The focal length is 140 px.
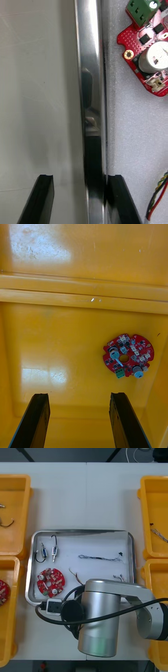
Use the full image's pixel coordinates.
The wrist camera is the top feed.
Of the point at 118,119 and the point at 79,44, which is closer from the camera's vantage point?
the point at 79,44

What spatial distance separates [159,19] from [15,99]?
0.11m

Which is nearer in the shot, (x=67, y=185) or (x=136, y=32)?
(x=136, y=32)

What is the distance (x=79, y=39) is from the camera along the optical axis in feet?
0.24

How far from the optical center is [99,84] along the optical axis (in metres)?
0.08

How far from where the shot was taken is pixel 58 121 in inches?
4.22

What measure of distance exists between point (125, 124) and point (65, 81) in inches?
2.19

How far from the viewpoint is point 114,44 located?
0.09m

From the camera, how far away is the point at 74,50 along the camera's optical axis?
3.81 inches

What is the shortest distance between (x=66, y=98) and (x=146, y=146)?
0.07 metres

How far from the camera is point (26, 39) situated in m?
0.09

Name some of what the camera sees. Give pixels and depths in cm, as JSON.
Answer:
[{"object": "metal tray", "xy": [91, 87], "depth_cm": 7.8}]

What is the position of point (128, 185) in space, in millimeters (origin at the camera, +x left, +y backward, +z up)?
(-41, -118, -63)

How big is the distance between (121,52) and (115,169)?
9.1cm

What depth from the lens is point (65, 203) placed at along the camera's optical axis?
0.12 metres

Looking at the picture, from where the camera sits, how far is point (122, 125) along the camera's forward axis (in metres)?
0.11

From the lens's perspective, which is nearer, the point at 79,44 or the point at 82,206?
the point at 79,44

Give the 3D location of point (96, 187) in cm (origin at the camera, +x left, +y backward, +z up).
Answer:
(-1.0, -8.8, -4.9)
